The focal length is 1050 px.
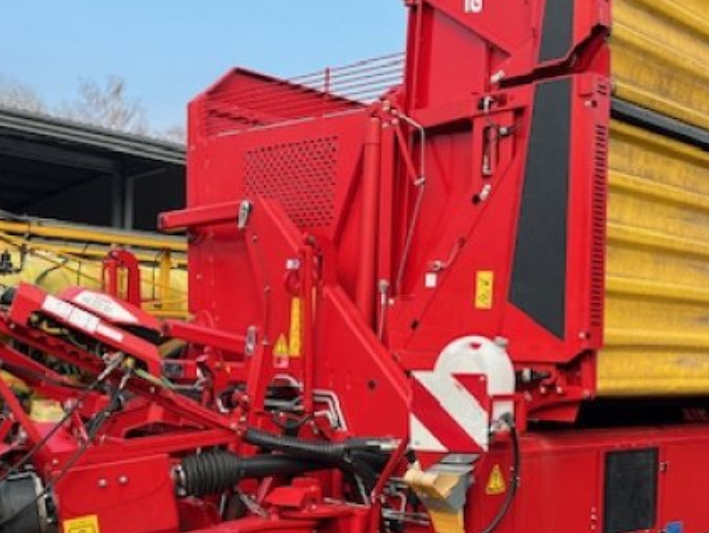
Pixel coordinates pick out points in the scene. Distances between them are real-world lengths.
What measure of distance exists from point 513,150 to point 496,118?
15cm

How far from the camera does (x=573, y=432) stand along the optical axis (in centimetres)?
424

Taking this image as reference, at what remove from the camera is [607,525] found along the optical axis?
421cm

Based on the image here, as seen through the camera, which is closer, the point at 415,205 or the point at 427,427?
the point at 427,427

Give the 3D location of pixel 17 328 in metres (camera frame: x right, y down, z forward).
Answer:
(-1.29, 0.24, 4.08)

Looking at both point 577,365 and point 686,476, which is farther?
point 686,476

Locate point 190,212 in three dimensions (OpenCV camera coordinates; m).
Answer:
(-0.80, -0.26, 5.19)

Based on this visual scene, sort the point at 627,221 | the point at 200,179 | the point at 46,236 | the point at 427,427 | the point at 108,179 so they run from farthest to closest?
the point at 108,179
the point at 46,236
the point at 200,179
the point at 627,221
the point at 427,427

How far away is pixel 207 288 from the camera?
5216mm

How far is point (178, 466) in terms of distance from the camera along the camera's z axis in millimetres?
3775

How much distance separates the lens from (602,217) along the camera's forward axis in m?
3.91

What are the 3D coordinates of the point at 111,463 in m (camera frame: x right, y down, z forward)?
(-0.84, 0.68, 3.63)

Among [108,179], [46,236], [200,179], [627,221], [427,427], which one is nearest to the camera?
[427,427]

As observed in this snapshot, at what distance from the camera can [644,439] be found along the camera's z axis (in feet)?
14.4

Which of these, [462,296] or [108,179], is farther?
[108,179]

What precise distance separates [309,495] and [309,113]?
105 inches

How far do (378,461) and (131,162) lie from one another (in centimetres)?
1816

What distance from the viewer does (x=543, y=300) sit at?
12.8 feet

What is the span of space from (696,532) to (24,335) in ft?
9.99

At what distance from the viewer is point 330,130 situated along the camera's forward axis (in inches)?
184

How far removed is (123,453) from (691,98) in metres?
2.77

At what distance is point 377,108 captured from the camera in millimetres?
4398

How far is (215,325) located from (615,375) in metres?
2.03
